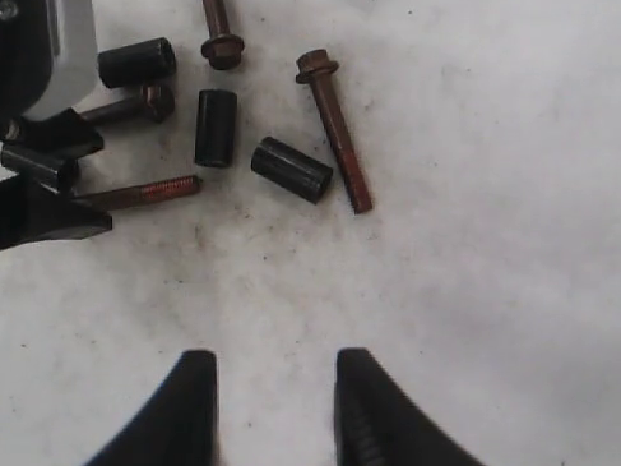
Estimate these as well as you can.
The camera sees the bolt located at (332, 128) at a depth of 0.279 m.
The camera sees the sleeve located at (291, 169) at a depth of 0.276 m.
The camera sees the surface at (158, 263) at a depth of 0.300 m.
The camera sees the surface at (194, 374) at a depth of 0.102 m.
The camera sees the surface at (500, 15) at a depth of 0.277 m.
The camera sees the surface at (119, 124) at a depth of 0.307 m.
